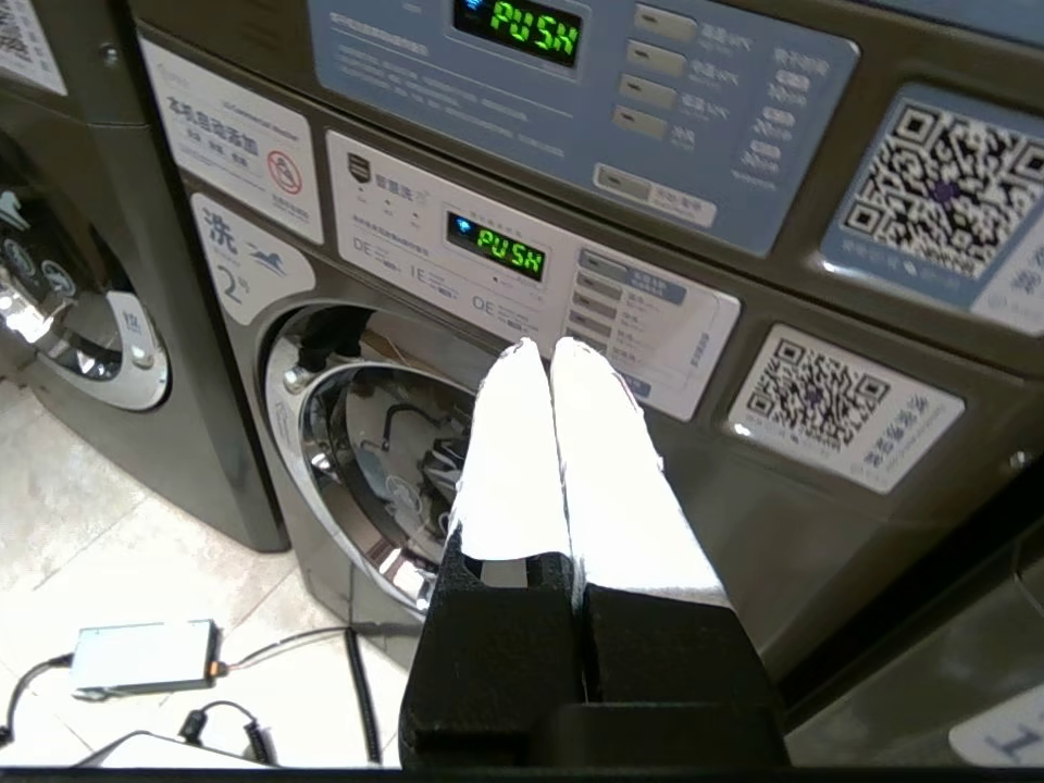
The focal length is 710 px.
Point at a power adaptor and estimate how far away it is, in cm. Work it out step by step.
Pixel: (143, 656)
Opposite edges: (70, 666), (217, 653)
Size in the image = √((217 − 70)² + (666 − 653)²) = 148 px
Actual size ≈ 22.9 cm
Depth = focal length × actual size ÷ size in the image = 710 × 22.9 ÷ 148 = 109.9 cm
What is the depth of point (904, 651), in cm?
50.1
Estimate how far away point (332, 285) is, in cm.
56.4
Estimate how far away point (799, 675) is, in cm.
63.6
